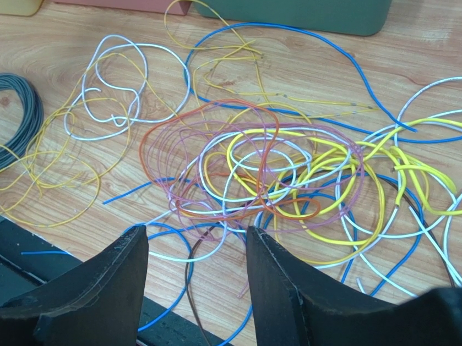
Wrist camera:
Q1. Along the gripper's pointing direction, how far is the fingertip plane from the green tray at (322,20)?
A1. About 22.8 centimetres.

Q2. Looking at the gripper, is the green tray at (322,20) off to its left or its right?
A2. Right, as far as I can tell.

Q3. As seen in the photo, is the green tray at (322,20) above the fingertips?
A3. Yes.

